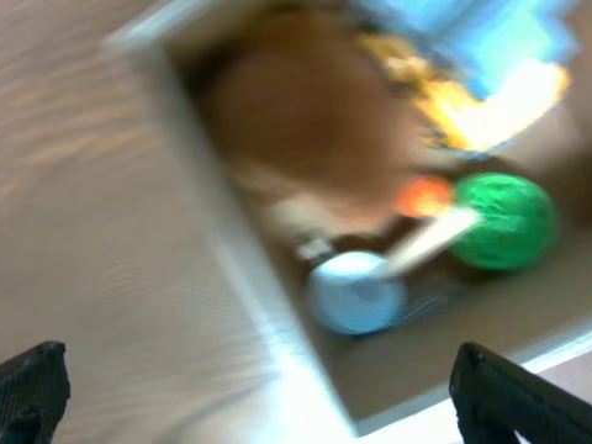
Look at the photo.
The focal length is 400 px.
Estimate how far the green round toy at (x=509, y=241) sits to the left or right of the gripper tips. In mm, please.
right by 147
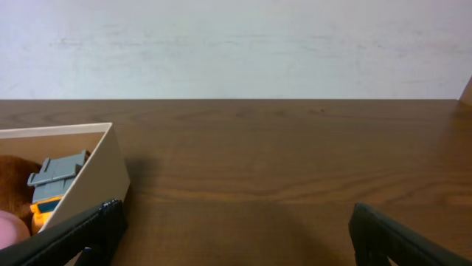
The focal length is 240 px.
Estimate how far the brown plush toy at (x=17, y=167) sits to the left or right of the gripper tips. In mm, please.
left by 248
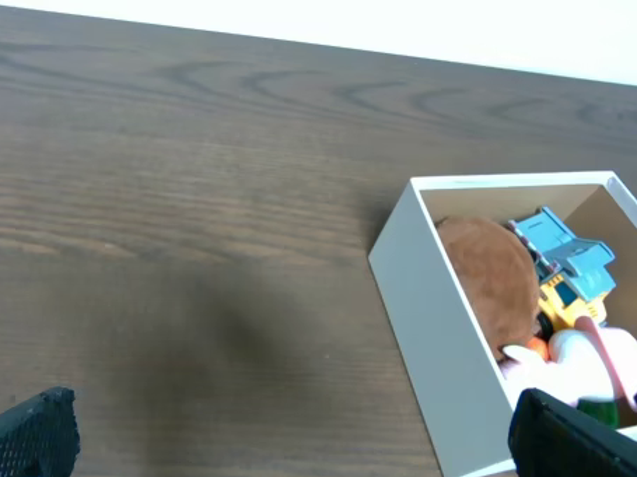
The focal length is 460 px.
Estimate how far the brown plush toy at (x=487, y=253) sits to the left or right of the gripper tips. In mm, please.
right by 141
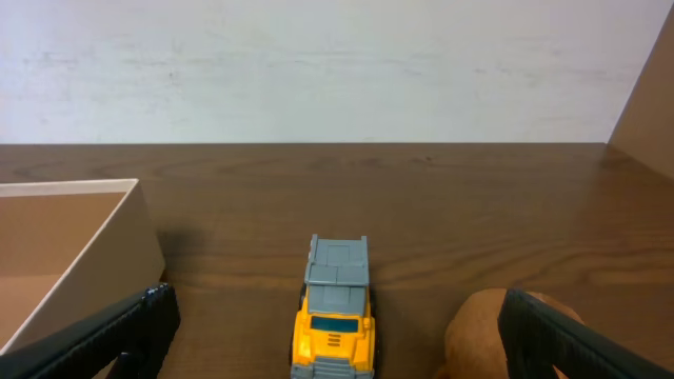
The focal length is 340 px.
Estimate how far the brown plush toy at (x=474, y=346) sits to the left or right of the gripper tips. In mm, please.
right by 85
